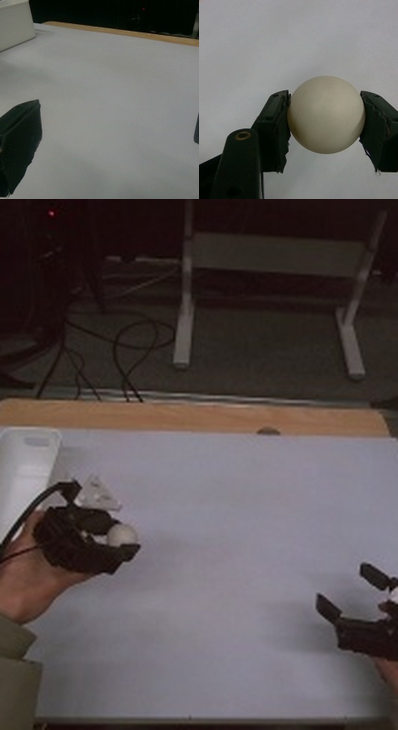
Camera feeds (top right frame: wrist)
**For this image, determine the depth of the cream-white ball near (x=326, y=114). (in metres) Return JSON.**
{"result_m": 0.068}

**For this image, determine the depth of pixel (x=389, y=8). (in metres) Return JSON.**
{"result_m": 0.298}

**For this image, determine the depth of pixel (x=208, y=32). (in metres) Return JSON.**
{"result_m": 0.298}

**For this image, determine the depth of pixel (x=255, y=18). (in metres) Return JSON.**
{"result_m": 0.305}

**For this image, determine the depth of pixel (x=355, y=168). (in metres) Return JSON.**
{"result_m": 0.209}

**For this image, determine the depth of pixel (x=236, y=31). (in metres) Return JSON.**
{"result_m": 0.296}

